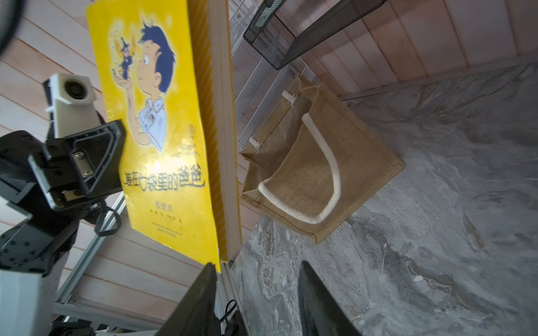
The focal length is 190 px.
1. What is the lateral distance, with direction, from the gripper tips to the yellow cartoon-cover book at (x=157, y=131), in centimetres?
8.5 to the left
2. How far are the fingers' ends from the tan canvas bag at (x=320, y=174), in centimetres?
30.4
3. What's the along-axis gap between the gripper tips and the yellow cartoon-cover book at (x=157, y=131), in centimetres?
8.7
